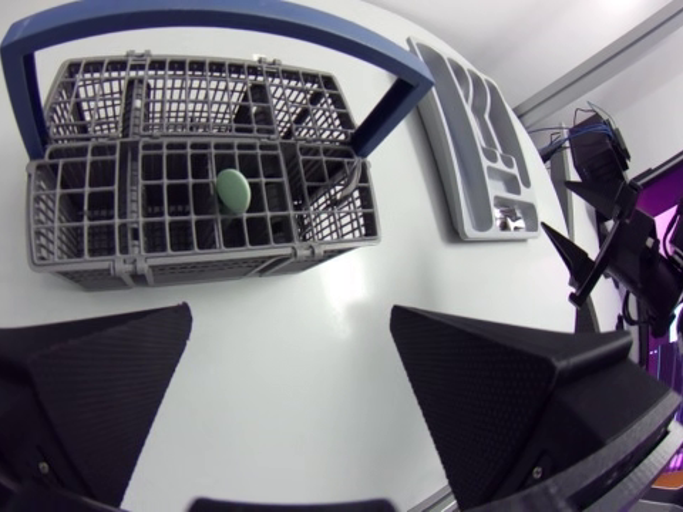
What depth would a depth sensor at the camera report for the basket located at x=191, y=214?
15.6 centimetres

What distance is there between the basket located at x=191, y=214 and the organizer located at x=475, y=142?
46.5 centimetres

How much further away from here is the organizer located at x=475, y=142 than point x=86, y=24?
41.1 centimetres

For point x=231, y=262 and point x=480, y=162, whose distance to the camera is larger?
point x=480, y=162

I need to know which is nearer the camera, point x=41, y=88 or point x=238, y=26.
point x=238, y=26

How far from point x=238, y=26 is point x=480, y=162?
46.5 centimetres

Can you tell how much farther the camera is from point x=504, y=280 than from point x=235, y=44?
16.2 centimetres

